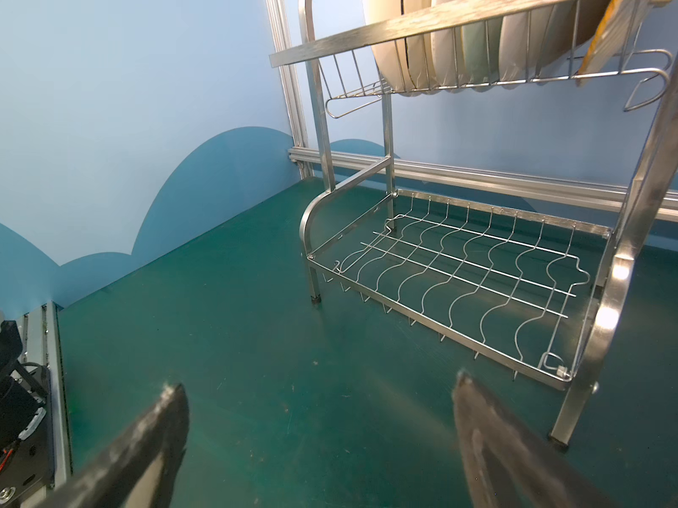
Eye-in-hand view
<question>so is the dish rack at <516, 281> left of the tool tip or what
(yes/no)</question>
<answer>No.</answer>
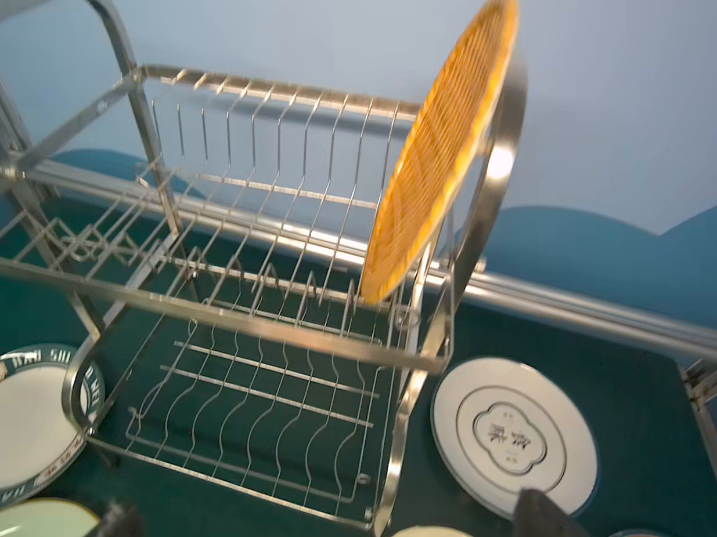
<question>so is the dish rack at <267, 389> left of the tool tip or what
(yes/no)</question>
<answer>Yes.</answer>
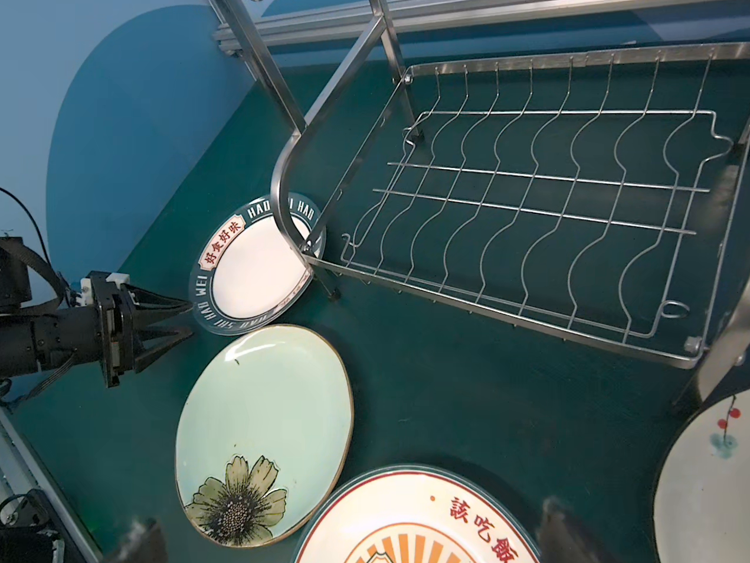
<question>so is the dish rack at <534, 197> left of the tool tip or what
(yes/no)</question>
<answer>No.</answer>
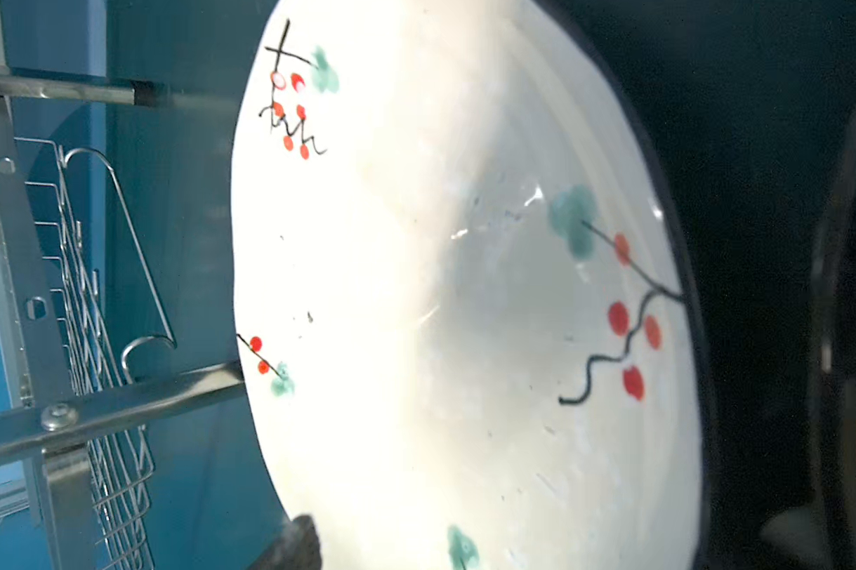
<question>so is the rack at <70, 428> left of the tool tip or what
(yes/no)</question>
<answer>Yes.</answer>
